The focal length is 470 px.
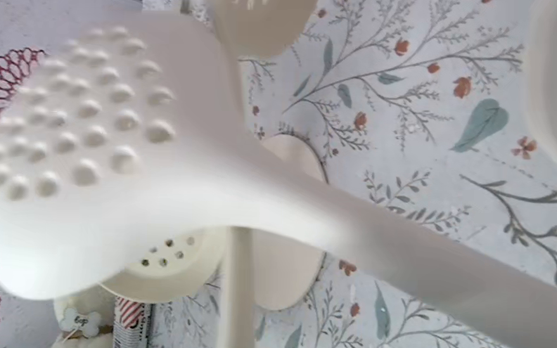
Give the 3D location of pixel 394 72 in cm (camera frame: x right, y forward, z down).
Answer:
(7.5, 33.2, -6.5)

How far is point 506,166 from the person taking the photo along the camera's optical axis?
10.44 inches

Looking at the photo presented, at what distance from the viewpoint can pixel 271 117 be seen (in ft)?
1.461

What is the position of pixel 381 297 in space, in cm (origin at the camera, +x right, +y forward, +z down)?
(6.3, 32.0, 7.4)

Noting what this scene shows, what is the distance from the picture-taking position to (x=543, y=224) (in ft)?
0.812

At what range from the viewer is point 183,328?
54.1 centimetres

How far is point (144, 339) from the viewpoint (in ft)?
1.998

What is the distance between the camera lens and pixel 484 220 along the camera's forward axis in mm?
270

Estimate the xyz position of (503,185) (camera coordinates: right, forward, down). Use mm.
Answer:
(113, 265, 5)

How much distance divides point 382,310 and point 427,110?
4.78 inches

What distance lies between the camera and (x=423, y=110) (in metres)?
0.310

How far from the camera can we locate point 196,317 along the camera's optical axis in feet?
1.708

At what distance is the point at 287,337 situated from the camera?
15.30 inches
